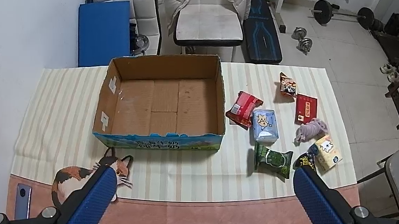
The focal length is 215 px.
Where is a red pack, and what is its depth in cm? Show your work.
Pixel: (243, 108)
Endpoints: (235, 124), (251, 94)
Size in pixels = sqrt((251 - 235)**2 + (124 - 94)**2) = 34 px
Physical size ~ 10.2 cm
Distance = focal length * physical size / size in pixels = 215 * 10.2 / 34 = 64.5 cm
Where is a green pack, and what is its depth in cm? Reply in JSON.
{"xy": [274, 163], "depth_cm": 52.6}
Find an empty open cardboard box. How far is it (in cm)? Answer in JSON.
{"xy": [165, 104], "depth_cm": 64.4}
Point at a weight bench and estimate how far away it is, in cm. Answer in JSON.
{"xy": [264, 29], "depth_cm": 169.1}
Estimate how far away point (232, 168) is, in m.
0.559
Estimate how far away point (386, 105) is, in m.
1.541
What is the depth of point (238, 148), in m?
0.590
